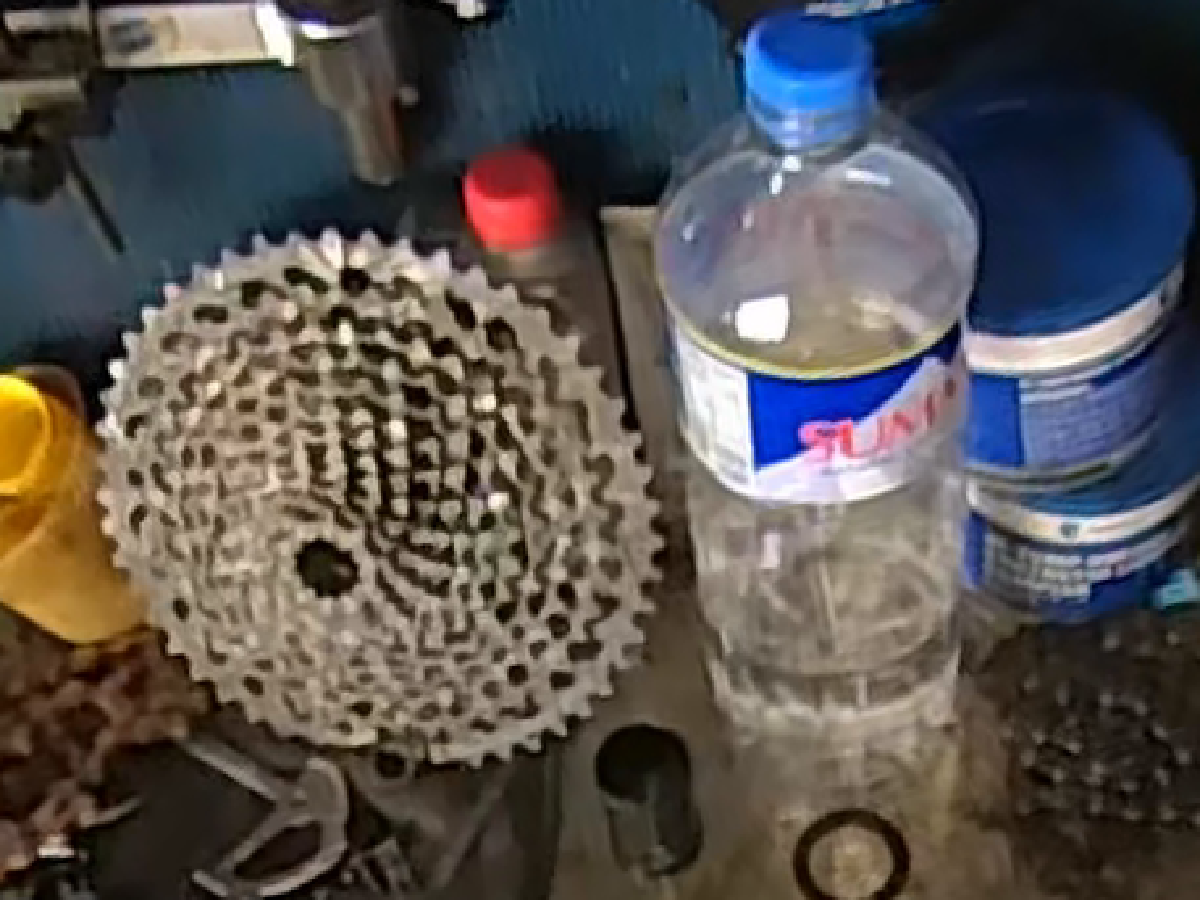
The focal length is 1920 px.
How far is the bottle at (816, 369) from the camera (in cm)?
60.0
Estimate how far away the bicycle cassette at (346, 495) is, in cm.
65.2
